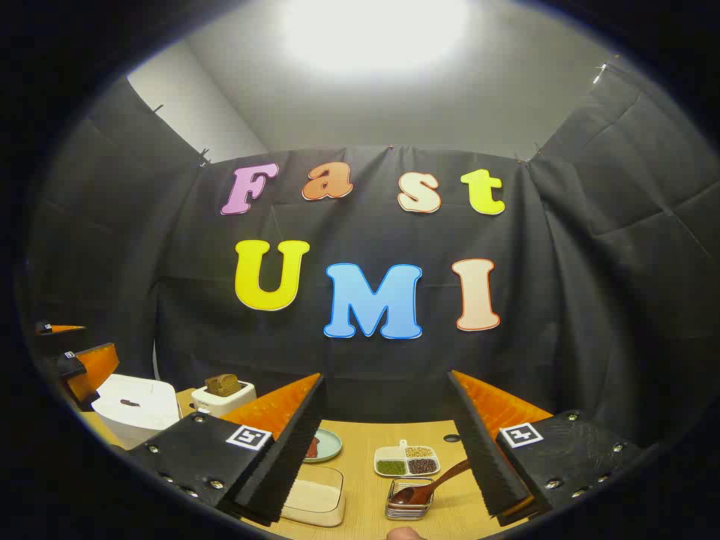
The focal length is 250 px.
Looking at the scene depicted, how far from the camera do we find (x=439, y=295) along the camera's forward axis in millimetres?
832

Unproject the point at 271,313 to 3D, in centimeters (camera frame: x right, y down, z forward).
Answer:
(-33.4, 18.1, 85.4)

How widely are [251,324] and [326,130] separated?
260.9 cm

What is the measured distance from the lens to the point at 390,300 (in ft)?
2.747

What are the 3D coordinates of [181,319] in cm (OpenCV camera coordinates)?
(-81.8, 24.2, 84.4)

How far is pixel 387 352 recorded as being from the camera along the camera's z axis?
2.564ft

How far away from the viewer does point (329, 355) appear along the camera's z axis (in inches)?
31.15

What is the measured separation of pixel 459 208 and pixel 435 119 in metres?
1.847

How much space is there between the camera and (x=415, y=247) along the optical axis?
90.5 centimetres

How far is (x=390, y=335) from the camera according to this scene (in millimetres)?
796

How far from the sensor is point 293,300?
0.862 m

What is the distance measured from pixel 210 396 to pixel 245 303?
0.473 m

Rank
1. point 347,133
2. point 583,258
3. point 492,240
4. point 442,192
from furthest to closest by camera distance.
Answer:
point 347,133 → point 442,192 → point 492,240 → point 583,258

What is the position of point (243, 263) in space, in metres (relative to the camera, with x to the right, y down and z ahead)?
(-0.481, -0.031, 0.910)

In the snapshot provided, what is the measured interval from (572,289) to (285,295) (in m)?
1.059

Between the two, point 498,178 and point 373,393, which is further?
point 498,178

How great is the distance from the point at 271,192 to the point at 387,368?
3.192 ft

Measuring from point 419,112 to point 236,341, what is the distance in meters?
2.670

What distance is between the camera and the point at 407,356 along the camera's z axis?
76.9 centimetres

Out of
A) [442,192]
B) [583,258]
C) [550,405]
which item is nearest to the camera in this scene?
[550,405]

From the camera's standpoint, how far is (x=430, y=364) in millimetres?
751

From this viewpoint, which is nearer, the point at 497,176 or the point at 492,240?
the point at 492,240

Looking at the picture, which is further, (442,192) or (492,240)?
(442,192)
